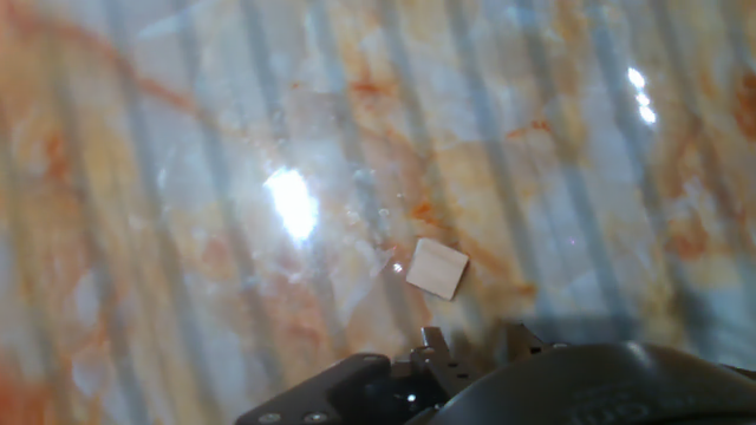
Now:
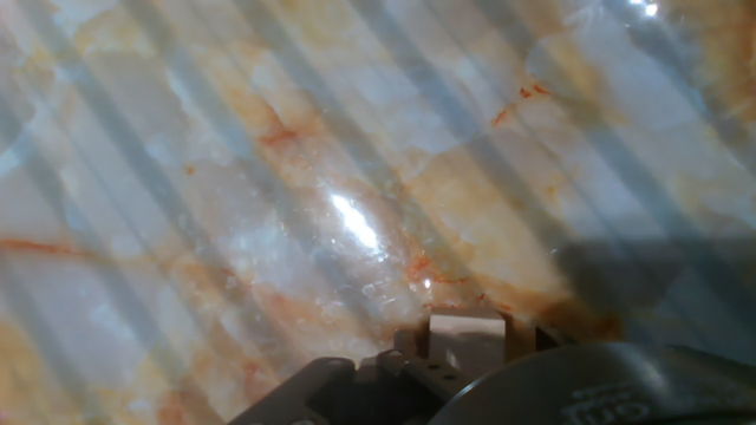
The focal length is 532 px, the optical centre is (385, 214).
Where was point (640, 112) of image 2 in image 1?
[601, 166]
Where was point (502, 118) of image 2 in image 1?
[514, 135]
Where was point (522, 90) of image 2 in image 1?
[534, 122]
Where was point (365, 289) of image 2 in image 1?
[381, 211]
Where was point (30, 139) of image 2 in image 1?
[188, 18]
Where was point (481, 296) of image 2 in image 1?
[455, 243]
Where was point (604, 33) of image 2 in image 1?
[599, 106]
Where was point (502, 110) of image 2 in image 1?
[516, 130]
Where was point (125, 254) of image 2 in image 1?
[228, 124]
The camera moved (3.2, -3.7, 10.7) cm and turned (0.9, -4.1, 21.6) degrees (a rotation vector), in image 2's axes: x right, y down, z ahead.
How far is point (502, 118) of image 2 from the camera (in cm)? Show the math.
In image 1: (514, 135)
Lens distortion: small
Without the rotation = (514, 135) rotated by (-0.9, 4.1, -21.6) degrees = (516, 92)
Parallax in y = 92 - 118 = -26 px
Pixels from centre = 92 - 214 = -122 px
Depth = (focal length * move down - pixels from centre * move ahead) / parallax = (532 * (-3.7) - (-122) * 10.7) / (-26) = (-1968.4 - (-1305.4)) / (-26) = -663 / (-26) = 25.5 cm
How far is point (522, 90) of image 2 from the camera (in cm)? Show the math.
In image 1: (534, 122)
Lens distortion: small
Without the rotation = (534, 122) rotated by (-0.9, 4.1, -21.6) degrees = (530, 72)
Parallax in y = 72 - 90 = -18 px
Pixels from centre = 72 - 214 = -142 px
Depth = (focal length * move down - pixels from centre * move ahead) / parallax = (532 * (-3.7) - (-142) * 10.7) / (-18) = (-1968.4 - (-1519.4)) / (-18) = -449 / (-18) = 24.9 cm
